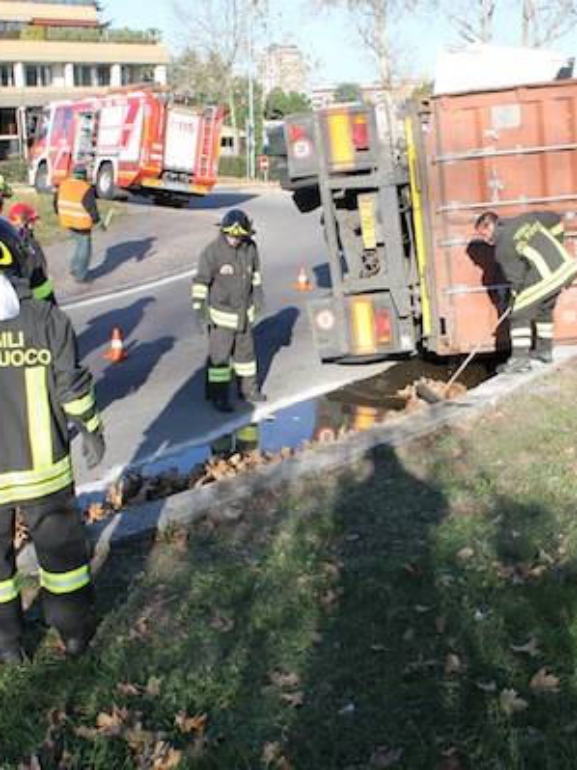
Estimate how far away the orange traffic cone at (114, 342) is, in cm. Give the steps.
Edges: (120, 328), (111, 362)
Real size ≈ 34.4 cm
Size in the image = √((120 - 111)² + (362 - 328)²) = 35 px
Focal length ≈ 1060 px
Distance = focal length × real size / size in the image = 1060 × 34.4 / 35 = 1041.8 cm
